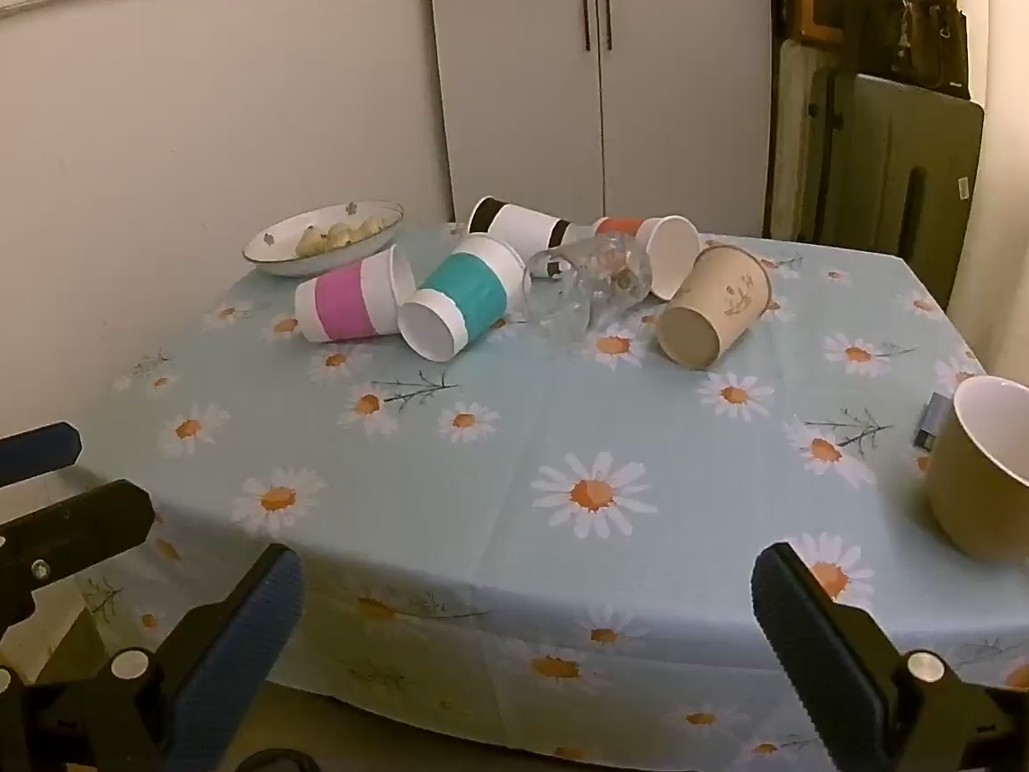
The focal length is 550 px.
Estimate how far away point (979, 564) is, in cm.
21.6
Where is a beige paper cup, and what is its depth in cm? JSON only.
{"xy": [721, 298], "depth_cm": 36.4}
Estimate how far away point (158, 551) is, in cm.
33.6
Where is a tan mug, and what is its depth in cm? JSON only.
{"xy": [981, 506], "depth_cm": 19.8}
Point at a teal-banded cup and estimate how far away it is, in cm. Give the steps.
Position in the image: (477, 286)
Edges: (418, 353), (513, 250)
Size in pixels = √((513 - 418)² + (353 - 250)²) = 140 px
True size ≈ 11.0 cm
Distance = focal length × true size / size in pixels = 550 × 11.0 / 140 = 43.2 cm
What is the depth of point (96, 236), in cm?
60.1
